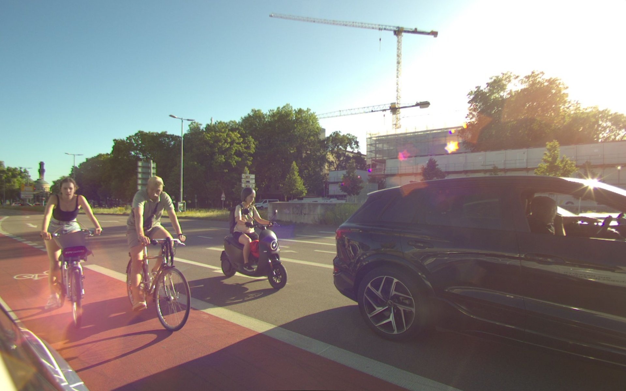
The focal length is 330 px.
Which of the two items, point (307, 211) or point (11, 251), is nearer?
point (11, 251)

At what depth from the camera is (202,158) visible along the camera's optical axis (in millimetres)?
64016

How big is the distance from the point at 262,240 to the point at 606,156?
154 ft

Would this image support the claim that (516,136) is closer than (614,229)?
No

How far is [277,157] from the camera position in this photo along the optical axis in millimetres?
73345

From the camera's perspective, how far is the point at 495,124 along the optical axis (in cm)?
5283

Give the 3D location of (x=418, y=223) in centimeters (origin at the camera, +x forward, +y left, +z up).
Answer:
(329, -111, -29)

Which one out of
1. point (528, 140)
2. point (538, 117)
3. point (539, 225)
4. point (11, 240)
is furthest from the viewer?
point (538, 117)

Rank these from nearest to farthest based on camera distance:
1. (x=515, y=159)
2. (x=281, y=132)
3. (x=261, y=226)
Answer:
(x=261, y=226) → (x=515, y=159) → (x=281, y=132)

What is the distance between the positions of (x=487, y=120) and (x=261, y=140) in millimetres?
48150

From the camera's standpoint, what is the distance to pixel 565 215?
3283 mm

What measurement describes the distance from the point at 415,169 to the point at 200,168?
40.5 m

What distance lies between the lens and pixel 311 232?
554 inches

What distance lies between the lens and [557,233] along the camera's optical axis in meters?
2.63

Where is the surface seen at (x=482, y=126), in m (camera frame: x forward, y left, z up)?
(52.93, -28.34, 10.70)

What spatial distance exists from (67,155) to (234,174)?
26630 mm

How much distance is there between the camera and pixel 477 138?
5864cm

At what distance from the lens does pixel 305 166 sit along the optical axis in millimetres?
79749

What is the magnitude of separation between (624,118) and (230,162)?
2666 inches

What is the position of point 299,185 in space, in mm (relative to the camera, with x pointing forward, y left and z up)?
(40611, 1129, 1063)

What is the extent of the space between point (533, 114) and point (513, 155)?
370 inches

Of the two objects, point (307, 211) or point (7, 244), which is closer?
point (7, 244)

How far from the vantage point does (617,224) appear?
10.3 feet
